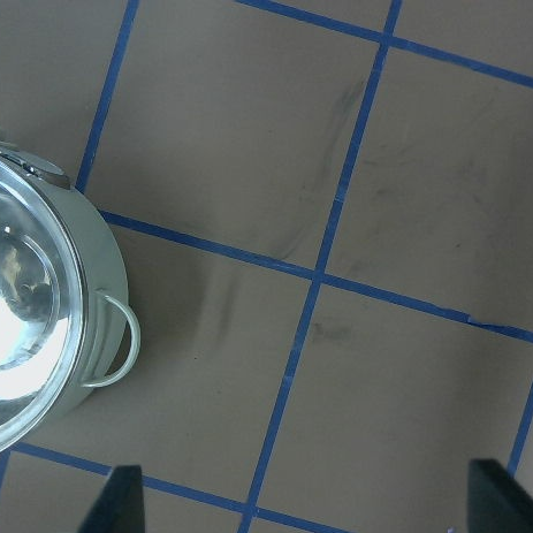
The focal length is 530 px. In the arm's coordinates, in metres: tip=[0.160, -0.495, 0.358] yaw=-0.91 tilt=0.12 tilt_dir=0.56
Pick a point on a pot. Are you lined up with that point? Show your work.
Pot: pixel (12, 313)
Going straight down, the gripper lands at: (271, 345)
Offset right in the picture: about -0.214 m
Offset up in the picture: about 0.037 m
Picture right, in the arm's axes = (cos(yaw), sin(yaw)) = (cos(-0.91), sin(-0.91)) = (0.614, -0.790)
Picture up, in the arm's axes = (-sin(yaw), cos(yaw)) = (0.790, 0.614)
Move = offset right * picture right + offset up * picture up = -0.214 * (0.614, -0.790) + 0.037 * (0.790, 0.614) = (-0.102, 0.192) m
Target = tip + move = (0.160, -0.495) + (-0.102, 0.192) = (0.058, -0.303) m
Distance to move = sqrt((-0.102)^2 + 0.192^2) = 0.217 m
Lined up (within 0.02 m)? 0.217 >= 0.02, so no
